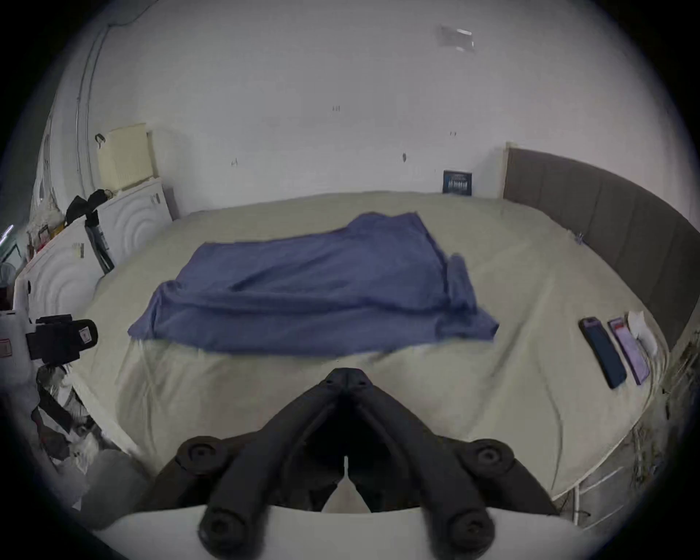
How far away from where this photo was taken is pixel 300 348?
0.244m

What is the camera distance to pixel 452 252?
0.409 meters

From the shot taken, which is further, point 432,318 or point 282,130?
point 282,130

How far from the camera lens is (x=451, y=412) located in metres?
0.168

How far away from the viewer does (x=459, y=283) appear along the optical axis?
0.297m

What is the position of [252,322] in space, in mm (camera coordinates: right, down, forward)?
(-141, 61, 276)

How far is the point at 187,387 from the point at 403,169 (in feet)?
3.878

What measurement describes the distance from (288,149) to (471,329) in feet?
3.813

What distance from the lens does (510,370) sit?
18.8 centimetres

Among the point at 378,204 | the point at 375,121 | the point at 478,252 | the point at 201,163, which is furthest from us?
the point at 201,163

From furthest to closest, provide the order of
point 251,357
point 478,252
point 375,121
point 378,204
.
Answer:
point 375,121 > point 378,204 > point 478,252 > point 251,357

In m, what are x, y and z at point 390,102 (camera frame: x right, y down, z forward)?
(0.204, -0.890, 0.777)

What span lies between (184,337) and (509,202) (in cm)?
125.7

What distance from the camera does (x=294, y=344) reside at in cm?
24.8

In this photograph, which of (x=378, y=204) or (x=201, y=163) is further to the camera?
(x=201, y=163)

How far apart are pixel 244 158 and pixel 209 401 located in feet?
4.111

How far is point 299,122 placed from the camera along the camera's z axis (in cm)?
86.0

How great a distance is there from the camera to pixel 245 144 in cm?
92.9

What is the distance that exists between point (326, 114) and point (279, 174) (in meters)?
0.424

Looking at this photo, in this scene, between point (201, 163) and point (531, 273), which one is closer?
point (531, 273)

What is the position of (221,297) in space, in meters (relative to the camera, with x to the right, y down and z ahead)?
(-0.216, 0.029, 0.306)

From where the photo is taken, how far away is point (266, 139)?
0.912m

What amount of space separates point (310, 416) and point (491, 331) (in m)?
0.260
